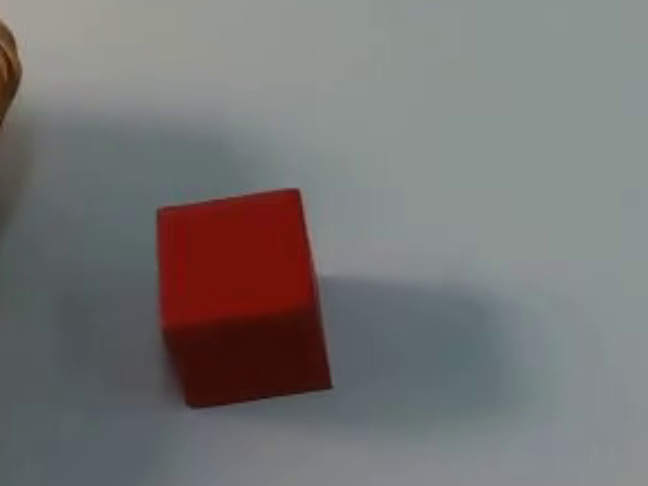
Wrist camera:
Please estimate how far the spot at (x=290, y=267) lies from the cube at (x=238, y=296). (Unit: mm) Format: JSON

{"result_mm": 19}

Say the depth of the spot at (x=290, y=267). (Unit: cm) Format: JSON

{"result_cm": 43}

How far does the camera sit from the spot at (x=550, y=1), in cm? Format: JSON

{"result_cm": 57}

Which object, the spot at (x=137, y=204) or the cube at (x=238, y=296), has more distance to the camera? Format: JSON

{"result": "spot at (x=137, y=204)"}

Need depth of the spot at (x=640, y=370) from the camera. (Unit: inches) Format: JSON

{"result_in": 18}

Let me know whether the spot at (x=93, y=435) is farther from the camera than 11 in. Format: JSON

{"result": true}

